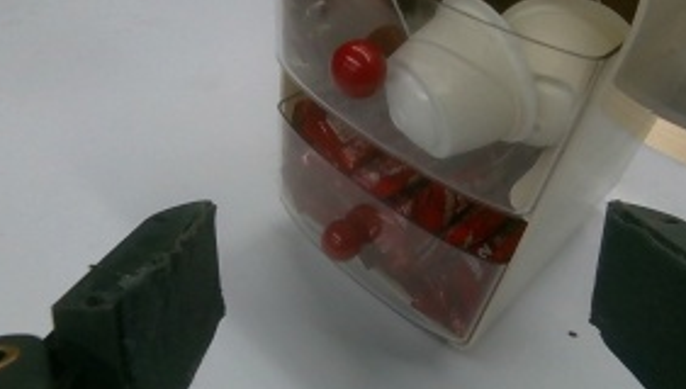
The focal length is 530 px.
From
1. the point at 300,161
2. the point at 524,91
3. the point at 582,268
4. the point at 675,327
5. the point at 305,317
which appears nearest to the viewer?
the point at 675,327

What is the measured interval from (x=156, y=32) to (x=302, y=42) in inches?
10.39

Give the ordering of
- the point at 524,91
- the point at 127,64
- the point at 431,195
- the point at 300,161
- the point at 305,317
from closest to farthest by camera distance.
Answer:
1. the point at 524,91
2. the point at 431,195
3. the point at 300,161
4. the point at 305,317
5. the point at 127,64

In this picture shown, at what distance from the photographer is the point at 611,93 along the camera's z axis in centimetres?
14.7

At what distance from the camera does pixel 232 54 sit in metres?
0.400

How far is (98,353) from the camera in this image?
65 millimetres

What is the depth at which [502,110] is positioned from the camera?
0.153 meters

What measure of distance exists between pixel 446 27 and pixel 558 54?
1.28 inches

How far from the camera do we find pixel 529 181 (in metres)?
0.162

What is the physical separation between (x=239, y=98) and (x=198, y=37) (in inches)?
3.28

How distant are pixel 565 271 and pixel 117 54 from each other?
1.098ft

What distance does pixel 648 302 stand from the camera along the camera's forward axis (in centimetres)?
7.9

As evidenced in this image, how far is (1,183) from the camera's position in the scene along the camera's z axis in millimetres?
295

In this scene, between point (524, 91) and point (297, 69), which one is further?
point (297, 69)

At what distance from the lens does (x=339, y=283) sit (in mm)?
268

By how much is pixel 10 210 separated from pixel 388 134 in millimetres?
220

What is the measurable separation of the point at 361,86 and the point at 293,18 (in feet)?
0.155

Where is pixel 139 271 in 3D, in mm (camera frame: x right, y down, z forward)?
(-27, 10, 71)

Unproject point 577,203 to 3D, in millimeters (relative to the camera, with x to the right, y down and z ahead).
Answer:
(102, 4, 227)

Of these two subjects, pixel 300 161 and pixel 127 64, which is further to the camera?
pixel 127 64

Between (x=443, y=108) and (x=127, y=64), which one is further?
(x=127, y=64)

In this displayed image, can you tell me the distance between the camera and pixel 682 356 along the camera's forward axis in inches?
2.87

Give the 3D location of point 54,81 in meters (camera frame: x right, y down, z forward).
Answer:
(-0.194, -0.076, 0.360)
